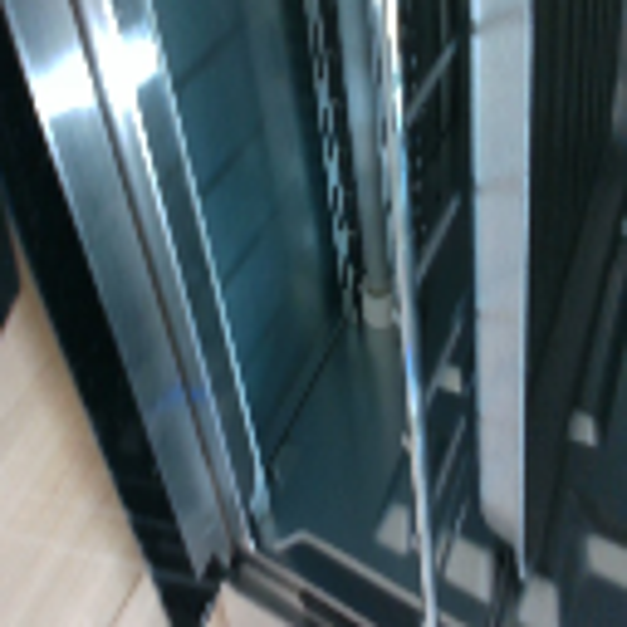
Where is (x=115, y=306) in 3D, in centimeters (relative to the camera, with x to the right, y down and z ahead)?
(-4.9, -0.1, 15.0)

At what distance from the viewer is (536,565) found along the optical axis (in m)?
0.185

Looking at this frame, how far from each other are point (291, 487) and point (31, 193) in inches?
4.72

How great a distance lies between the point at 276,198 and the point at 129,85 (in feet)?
0.246

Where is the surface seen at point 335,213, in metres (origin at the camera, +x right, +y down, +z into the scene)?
(0.008, -0.029, 0.239)

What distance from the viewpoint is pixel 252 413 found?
0.698ft

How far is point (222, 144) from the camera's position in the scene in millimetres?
180

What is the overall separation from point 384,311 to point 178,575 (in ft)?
0.366

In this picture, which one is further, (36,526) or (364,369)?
(364,369)

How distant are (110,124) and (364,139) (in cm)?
10.7

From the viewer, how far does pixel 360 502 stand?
210 mm

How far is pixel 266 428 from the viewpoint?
222 mm

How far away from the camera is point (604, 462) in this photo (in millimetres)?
203

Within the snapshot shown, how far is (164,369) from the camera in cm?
16.8

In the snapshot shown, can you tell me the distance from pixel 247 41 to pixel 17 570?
130 millimetres

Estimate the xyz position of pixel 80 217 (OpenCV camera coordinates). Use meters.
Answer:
(-0.053, -0.016, 0.138)

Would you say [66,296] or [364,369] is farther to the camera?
[364,369]

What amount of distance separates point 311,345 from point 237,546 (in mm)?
65

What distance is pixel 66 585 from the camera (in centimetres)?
18.2

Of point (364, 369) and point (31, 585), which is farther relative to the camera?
point (364, 369)

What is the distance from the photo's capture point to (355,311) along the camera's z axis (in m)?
0.256
